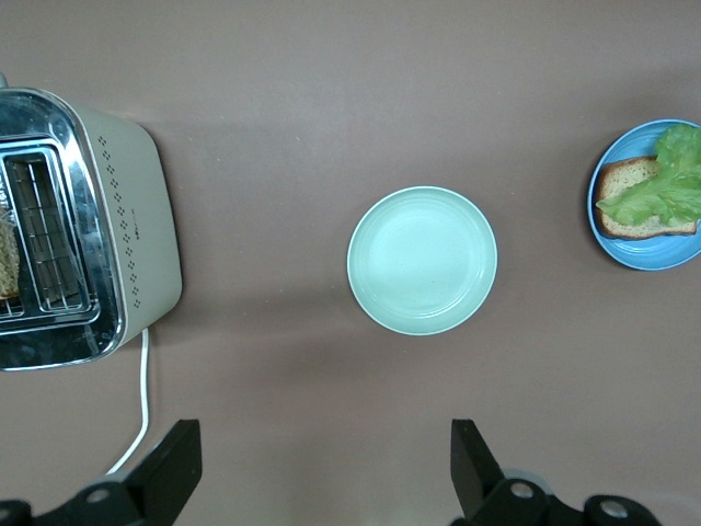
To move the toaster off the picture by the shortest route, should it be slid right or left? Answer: Left
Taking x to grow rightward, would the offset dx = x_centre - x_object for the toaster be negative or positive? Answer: Positive
